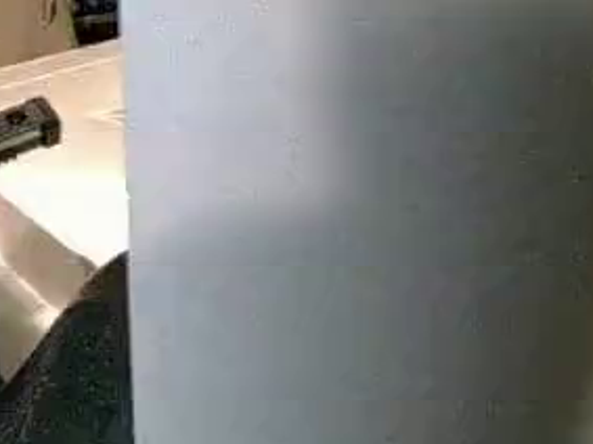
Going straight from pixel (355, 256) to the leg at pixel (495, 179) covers 1 cm.
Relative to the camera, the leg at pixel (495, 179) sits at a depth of 5 cm.
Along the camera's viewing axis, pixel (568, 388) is 5 cm out.
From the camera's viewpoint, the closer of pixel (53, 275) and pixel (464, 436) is pixel (464, 436).
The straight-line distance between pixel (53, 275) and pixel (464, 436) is 26 cm.
